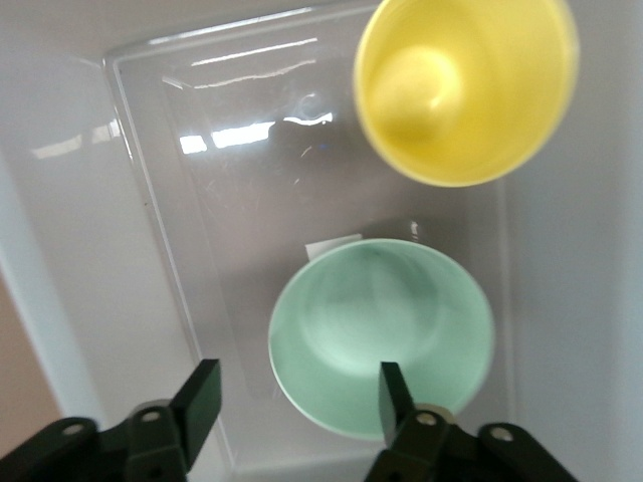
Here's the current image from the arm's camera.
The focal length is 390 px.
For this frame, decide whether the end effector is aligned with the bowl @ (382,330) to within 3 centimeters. No
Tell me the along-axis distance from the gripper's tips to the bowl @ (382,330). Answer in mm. Estimated 100 millimeters.
